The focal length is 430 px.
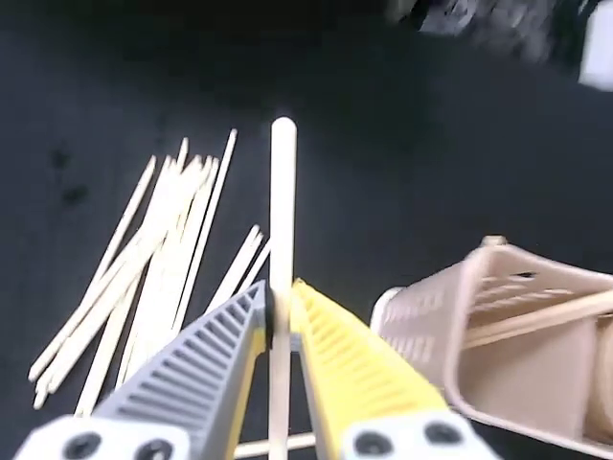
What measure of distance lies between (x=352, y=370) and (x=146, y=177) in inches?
11.59

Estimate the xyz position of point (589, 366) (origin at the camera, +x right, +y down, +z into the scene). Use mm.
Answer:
(182, 89, 270)

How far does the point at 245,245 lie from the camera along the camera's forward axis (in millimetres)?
342

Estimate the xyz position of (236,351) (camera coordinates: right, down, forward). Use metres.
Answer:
(-0.014, 0.029, 0.100)

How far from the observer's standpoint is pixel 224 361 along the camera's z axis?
9.6cm

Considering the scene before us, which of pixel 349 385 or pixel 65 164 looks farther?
pixel 65 164

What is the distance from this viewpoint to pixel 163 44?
0.377 metres

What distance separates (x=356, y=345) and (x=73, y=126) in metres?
0.336

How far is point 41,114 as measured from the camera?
0.356 meters

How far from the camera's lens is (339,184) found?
36.2 cm

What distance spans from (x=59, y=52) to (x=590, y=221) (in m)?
0.483

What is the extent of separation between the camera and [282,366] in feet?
0.444

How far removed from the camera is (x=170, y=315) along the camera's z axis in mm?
320

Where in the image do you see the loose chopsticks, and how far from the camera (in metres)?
[157,253], 0.334 metres

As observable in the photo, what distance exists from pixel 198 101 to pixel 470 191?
0.797 feet

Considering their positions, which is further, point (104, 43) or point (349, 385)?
point (104, 43)

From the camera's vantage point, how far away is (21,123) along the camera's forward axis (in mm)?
353
